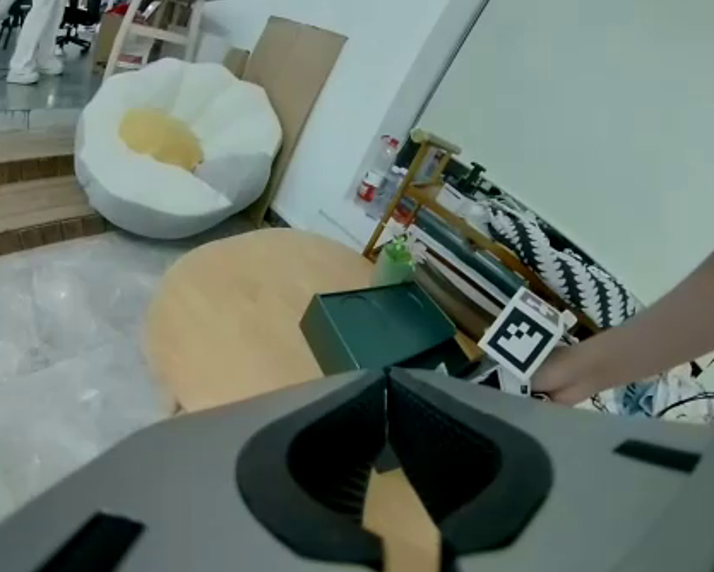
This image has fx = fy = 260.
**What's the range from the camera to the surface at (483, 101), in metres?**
0.770 m

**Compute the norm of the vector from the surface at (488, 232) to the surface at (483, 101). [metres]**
0.643 m

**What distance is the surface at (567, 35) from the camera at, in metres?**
0.479 m

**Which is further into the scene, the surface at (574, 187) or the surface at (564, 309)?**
the surface at (574, 187)

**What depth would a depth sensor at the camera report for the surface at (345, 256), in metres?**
0.628 m

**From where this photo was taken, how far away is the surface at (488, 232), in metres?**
0.562 m

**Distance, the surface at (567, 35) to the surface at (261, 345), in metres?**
1.332 m

